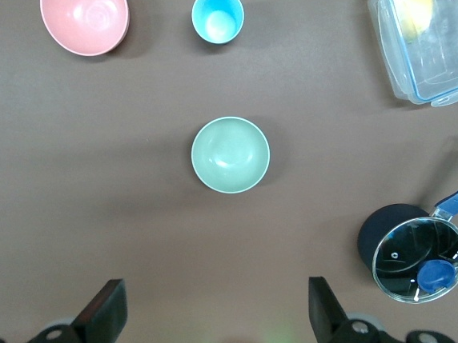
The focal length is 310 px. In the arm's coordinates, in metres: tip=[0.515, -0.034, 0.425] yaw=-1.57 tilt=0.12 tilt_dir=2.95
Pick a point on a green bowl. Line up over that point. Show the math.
Green bowl: at (231, 153)
Spot straight below the gripper: (235, 148)
Gap right in the picture ≈ -0.009 m
Gap up in the picture ≈ -0.009 m
Picture right, in the arm's axes = (cos(yaw), sin(yaw)) = (cos(-1.57), sin(-1.57)) = (0.001, -1.000)
Picture up, in the arm's axes = (-sin(yaw), cos(yaw)) = (1.000, 0.001)
Move = gap right · picture right + gap up · picture up = -0.009 · (0.001, -1.000) + (-0.009) · (1.000, 0.001) = (-0.009, 0.009) m
New position = tip + move = (0.515, -0.034) + (-0.009, 0.009) = (0.506, -0.025) m
Length of the move = √((-0.009)² + 0.009²) = 0.013 m
Lined up to begin with (within 0.02 m)? 0.013 < 0.02, so yes
